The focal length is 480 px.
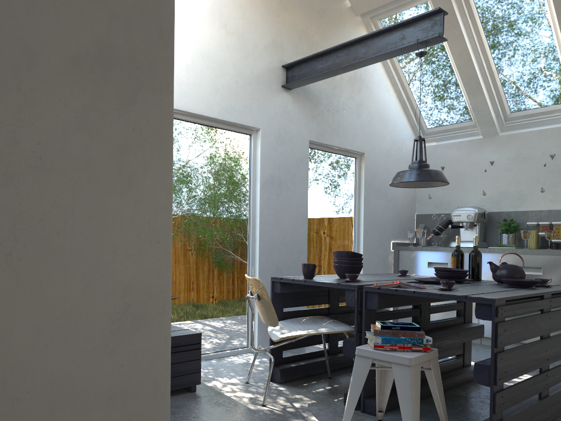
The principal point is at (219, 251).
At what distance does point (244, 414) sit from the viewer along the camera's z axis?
2918mm

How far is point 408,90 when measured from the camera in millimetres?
5938

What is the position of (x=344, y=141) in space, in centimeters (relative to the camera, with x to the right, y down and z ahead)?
(138, -123, 534)

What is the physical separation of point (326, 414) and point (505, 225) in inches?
146

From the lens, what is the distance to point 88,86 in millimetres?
1578

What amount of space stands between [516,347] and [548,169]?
3.54m

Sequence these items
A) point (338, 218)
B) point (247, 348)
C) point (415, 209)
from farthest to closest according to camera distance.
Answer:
point (415, 209)
point (338, 218)
point (247, 348)

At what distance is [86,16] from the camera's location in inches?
61.7

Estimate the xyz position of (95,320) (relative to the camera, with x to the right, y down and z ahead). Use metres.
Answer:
(-0.43, 0.23, 1.61)

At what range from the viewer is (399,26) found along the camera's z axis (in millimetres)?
3770

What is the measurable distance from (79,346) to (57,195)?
49 centimetres

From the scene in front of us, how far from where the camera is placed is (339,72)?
14.0 ft

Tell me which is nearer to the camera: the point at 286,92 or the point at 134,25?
the point at 134,25

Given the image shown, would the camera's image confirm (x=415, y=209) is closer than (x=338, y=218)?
No

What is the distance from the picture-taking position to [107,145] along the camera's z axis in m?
1.62

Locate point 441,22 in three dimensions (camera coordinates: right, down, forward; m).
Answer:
(1.64, -1.68, 3.52)

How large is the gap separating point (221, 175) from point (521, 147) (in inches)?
139

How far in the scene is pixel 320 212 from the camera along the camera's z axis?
5.22 m

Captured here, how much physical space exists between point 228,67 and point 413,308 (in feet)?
8.40

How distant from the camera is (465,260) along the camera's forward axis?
17.4ft

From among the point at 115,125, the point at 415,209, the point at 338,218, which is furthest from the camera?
the point at 415,209

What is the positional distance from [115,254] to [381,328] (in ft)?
5.06

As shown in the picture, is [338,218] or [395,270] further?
[395,270]
